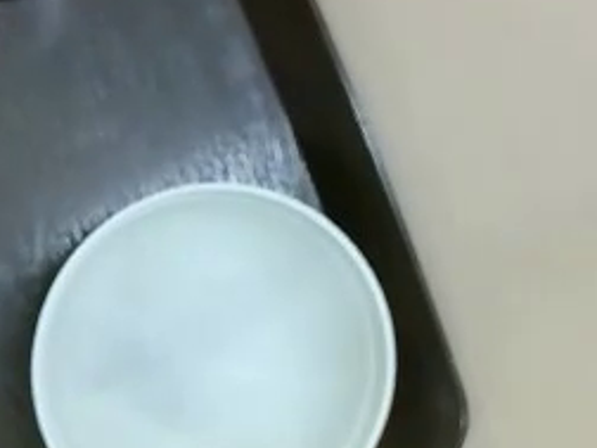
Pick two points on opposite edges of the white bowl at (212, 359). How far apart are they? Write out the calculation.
True size ~ 12.1 cm
Edge pixels: (31, 367), (394, 367)
Size in pixels = 394 - 31 = 363 px
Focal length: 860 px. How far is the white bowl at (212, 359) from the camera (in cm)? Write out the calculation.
Depth = focal length * true size / size in pixels = 860 * 12.1 / 363 = 28.7 cm
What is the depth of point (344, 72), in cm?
30.3
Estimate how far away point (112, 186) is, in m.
0.312
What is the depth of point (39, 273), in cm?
31.0
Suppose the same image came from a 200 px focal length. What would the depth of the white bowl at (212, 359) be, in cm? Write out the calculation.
Depth = focal length * true size / size in pixels = 200 * 12.1 / 363 = 6.7 cm
